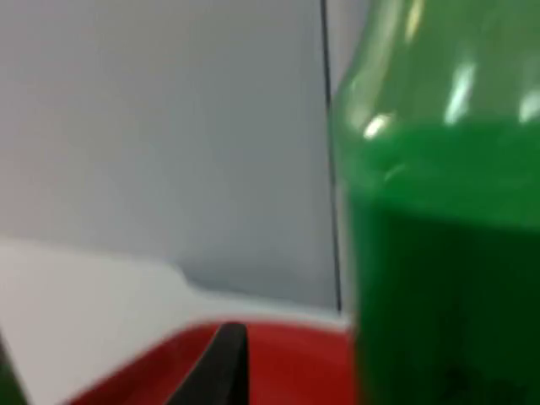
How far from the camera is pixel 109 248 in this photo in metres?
0.434

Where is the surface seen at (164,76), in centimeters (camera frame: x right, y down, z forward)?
(-7.0, -9.4, 34.5)

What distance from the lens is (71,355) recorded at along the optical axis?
30.5cm

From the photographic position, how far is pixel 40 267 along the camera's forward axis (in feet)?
1.359

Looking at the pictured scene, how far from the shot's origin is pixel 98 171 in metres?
0.410

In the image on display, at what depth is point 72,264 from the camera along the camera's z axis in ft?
1.358

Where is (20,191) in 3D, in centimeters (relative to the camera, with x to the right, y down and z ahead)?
(-21.8, -2.3, 45.5)

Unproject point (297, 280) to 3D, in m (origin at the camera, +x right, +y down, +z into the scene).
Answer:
(0.020, 0.045, 0.366)

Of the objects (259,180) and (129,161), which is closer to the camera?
(259,180)

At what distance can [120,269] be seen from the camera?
400 mm

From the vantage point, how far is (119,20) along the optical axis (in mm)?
342

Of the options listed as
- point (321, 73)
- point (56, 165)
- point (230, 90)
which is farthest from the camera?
point (56, 165)

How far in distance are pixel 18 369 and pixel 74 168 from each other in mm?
177

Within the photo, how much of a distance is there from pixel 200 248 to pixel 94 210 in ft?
0.336

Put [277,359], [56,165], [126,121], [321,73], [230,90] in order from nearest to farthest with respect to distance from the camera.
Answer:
[277,359] → [321,73] → [230,90] → [126,121] → [56,165]

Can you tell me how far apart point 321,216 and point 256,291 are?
0.270ft

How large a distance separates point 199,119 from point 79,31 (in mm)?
104

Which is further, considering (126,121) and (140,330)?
(126,121)

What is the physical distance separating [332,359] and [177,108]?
195 mm

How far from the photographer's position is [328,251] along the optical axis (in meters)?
0.353

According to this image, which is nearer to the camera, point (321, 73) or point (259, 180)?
point (321, 73)

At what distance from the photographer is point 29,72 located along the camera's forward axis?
15.54 inches

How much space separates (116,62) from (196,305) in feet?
0.574
